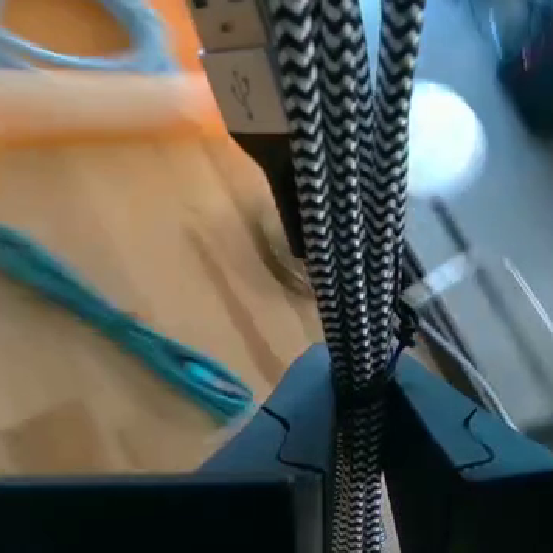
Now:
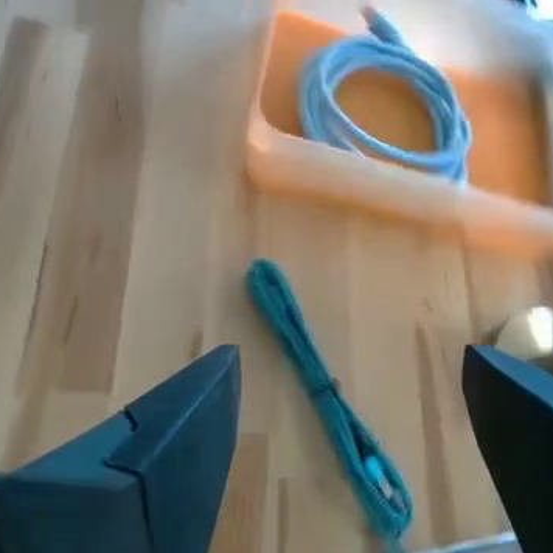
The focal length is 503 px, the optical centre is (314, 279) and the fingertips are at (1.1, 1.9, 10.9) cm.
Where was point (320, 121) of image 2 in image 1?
out of view
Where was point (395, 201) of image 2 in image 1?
[107, 113]
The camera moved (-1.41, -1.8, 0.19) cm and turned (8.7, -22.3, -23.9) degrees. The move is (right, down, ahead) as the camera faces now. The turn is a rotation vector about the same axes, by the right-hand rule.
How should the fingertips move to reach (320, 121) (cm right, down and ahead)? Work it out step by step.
Match in image 1: out of view, so can't triangulate
Depth ≈ 33.8 cm
Right of the camera = (x - centre x) × depth / focal length = (320 - 314) × 33.8 / 503 = 0.4 cm
Down from the camera = (y - centre y) × depth / focal length = (121 - 279) × 33.8 / 503 = -10.6 cm
From the fingertips = (right, down, depth) - fingertips = (0.4, -10.6, 33.8) - (1.1, 1.9, 10.9) = (-0.7, -12.5, 22.9) cm
Would the fingertips close on that exact spot? no
